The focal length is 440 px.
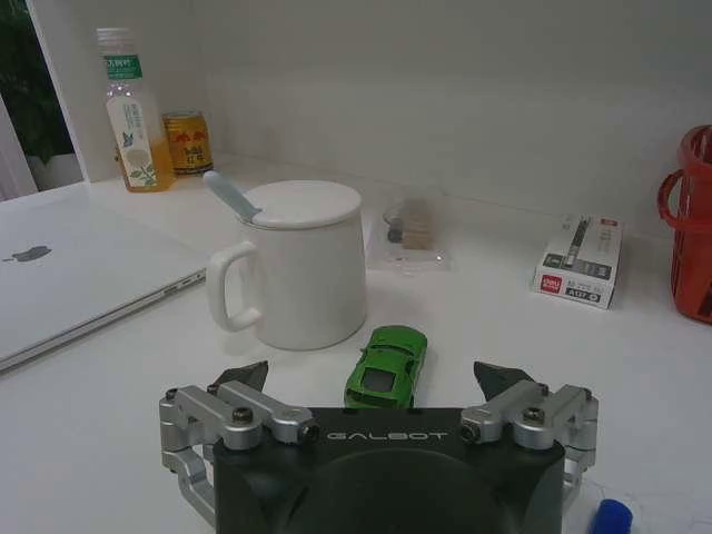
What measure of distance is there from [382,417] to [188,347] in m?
0.211

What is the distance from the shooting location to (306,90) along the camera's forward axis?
64.7cm

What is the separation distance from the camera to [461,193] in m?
0.567

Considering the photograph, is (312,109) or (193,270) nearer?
(193,270)

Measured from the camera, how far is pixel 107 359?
0.970 ft

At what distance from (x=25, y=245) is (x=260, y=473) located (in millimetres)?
462

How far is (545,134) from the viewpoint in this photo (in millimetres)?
479

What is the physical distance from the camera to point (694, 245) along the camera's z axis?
297mm

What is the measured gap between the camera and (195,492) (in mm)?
154

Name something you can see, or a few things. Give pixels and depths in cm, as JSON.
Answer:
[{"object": "white mug", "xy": [295, 266], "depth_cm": 27.1}, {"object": "little green toy car", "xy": [386, 363], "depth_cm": 25.4}]

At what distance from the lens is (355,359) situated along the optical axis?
0.961 ft

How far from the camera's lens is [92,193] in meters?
0.618

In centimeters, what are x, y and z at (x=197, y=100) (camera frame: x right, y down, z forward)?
(-27.1, -29.9, 76.1)

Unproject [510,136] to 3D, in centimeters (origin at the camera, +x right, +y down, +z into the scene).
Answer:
(18.5, -15.6, 50.3)

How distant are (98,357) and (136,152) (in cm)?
37.4

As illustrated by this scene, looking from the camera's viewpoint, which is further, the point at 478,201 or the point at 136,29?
the point at 136,29

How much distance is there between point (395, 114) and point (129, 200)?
0.375 metres

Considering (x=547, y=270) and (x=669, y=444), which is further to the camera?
(x=547, y=270)
